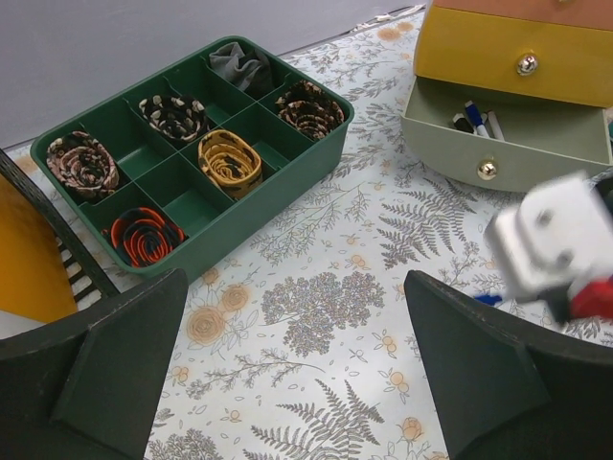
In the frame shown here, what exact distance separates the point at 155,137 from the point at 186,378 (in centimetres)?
28.0

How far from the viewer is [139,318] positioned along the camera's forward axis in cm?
10.8

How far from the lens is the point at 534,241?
0.566 ft

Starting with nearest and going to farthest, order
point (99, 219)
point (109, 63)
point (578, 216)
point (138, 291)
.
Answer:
point (138, 291) → point (578, 216) → point (99, 219) → point (109, 63)

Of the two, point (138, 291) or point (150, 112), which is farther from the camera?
point (150, 112)

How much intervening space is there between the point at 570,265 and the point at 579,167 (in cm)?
28.4

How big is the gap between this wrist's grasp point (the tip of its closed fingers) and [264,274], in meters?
0.27

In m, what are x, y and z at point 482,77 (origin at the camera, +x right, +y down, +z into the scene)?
(0.208, -0.177, 0.421)

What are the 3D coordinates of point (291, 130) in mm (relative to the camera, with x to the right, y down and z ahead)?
(-9, -122, 447)

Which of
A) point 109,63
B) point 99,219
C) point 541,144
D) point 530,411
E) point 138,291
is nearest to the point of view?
point 530,411

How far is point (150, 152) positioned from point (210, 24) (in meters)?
0.22

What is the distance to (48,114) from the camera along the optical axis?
54.1 centimetres

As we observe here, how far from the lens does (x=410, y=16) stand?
0.69m

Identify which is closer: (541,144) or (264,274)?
(264,274)

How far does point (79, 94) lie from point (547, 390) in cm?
64.4

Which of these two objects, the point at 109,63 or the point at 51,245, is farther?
the point at 109,63

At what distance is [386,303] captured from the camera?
398mm

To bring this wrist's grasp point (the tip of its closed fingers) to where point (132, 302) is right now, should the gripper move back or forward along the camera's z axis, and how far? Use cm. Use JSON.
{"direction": "back", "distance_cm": 4.4}

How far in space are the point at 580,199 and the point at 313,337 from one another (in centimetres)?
26.6

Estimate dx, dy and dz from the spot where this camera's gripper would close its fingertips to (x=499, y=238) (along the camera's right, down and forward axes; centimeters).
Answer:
(9.9, -1.6, 3.3)

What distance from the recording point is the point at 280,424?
1.115 feet

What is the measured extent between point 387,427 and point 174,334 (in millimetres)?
272

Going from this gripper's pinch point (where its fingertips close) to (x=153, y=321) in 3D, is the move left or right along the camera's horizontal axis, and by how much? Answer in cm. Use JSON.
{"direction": "left", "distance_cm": 4.5}

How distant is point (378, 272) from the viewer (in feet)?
1.37

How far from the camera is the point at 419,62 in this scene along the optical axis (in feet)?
1.42

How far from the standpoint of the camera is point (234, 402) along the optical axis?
0.35 meters

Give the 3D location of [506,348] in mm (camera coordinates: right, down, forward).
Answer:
(44, 24, 78)
